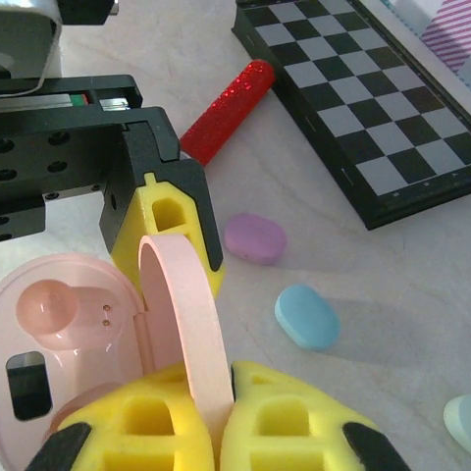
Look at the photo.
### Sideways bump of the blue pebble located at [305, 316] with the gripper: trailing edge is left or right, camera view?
left

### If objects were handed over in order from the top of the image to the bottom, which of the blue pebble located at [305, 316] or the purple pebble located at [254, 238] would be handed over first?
the purple pebble

